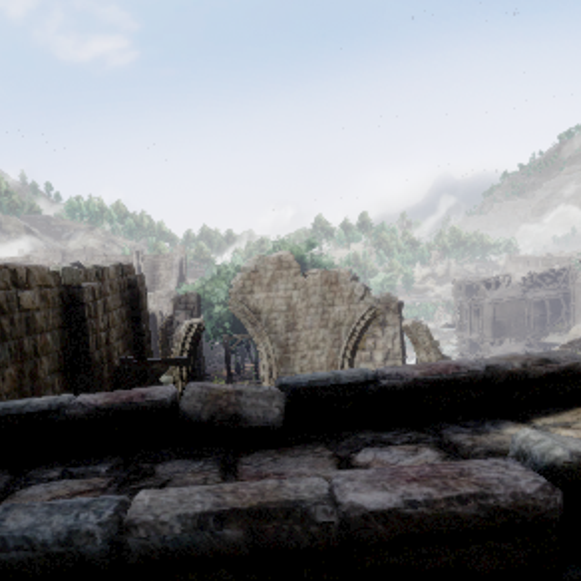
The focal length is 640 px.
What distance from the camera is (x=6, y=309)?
33.6 ft

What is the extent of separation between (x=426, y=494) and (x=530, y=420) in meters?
1.85

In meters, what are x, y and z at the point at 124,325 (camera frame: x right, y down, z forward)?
(-4.72, 0.99, 17.94)

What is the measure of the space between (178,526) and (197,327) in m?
22.1

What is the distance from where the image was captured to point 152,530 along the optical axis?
152cm

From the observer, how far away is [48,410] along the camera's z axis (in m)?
3.25

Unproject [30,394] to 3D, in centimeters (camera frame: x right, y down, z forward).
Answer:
(-456, 183, 1095)

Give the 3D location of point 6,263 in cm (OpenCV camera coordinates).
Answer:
(-469, -44, 1053)

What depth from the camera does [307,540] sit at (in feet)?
5.06

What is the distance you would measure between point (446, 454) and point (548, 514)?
3.86 feet

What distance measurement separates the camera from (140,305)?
746 inches

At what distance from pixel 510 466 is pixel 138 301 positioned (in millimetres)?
17916

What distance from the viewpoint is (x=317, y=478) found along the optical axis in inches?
70.5

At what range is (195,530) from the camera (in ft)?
5.01

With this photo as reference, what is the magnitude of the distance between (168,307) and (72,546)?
213 feet

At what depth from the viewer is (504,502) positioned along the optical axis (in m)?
1.58

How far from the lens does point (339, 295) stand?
77.2 ft

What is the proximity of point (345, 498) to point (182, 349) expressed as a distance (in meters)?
22.2
